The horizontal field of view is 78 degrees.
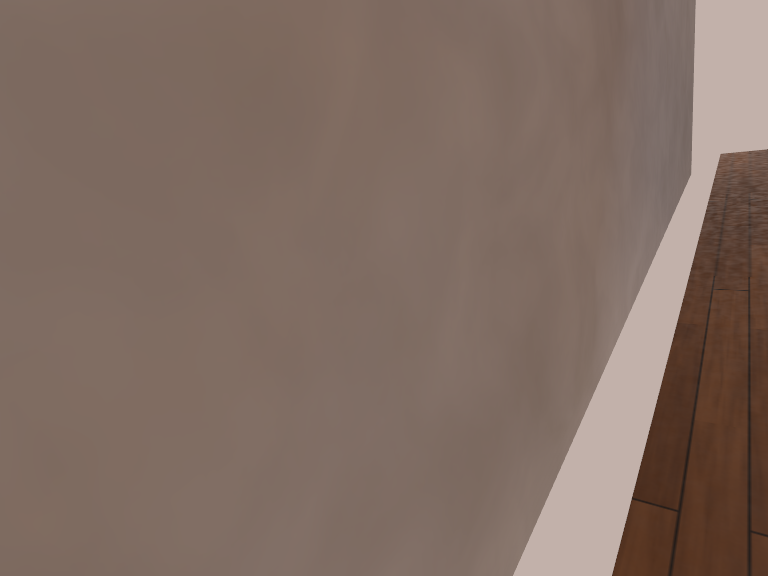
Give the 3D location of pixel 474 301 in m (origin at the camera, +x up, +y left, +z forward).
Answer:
(-0.023, -0.155, 0.819)

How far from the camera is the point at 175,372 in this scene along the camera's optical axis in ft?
1.257

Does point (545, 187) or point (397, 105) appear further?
point (545, 187)

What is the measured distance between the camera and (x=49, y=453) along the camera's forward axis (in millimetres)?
314

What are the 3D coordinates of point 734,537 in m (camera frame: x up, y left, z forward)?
(-0.537, -0.754, 1.028)

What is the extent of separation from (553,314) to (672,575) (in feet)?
1.926

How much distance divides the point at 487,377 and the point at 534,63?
655 mm

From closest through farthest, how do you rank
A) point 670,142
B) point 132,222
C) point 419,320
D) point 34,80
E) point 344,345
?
1. point 34,80
2. point 132,222
3. point 344,345
4. point 419,320
5. point 670,142

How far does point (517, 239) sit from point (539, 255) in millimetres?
141

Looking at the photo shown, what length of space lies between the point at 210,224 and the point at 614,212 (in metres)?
1.640

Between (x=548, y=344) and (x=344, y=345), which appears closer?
(x=344, y=345)

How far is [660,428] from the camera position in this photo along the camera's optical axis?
1375 mm

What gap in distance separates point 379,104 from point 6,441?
48.4 cm

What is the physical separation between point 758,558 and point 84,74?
136.0 cm

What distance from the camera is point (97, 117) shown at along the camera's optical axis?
328mm

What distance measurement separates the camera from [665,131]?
271.5cm

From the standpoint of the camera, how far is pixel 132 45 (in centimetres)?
34.4

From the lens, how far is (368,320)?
583mm

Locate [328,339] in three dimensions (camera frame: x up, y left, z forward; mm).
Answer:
(-57, 61, 527)

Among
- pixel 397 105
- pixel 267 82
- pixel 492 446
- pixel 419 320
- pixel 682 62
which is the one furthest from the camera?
pixel 682 62

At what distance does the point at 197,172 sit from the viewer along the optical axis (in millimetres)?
390

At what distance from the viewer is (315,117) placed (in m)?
0.495

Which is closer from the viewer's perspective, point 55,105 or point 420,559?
point 55,105
